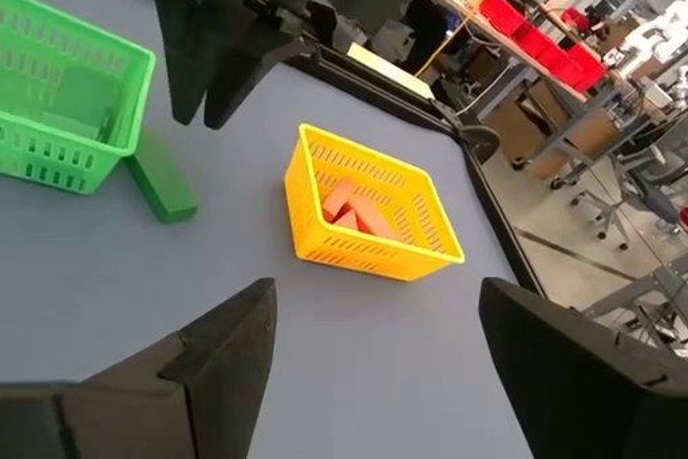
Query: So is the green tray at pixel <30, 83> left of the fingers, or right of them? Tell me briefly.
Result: Going by the photo, left.
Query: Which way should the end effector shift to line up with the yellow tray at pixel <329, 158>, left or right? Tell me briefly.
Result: Left, that's it.
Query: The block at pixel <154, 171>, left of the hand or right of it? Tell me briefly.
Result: The block at pixel <154, 171>? left.
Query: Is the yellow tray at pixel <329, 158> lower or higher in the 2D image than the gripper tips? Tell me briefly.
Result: The yellow tray at pixel <329, 158> is higher in the 2D image.
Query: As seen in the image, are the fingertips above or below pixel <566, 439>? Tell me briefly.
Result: In the image, the fingertips are above pixel <566, 439>.
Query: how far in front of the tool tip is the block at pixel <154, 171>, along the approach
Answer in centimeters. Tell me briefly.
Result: 19.2cm.
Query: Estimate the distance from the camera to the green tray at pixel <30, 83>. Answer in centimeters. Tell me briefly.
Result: Looks like 28.2cm.
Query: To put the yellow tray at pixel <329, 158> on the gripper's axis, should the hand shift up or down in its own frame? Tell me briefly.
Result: Go down.
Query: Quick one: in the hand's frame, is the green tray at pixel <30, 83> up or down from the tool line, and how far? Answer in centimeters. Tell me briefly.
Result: Shift 4.1cm up.
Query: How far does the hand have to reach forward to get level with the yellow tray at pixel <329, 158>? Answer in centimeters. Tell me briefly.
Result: Something like 28.7cm.
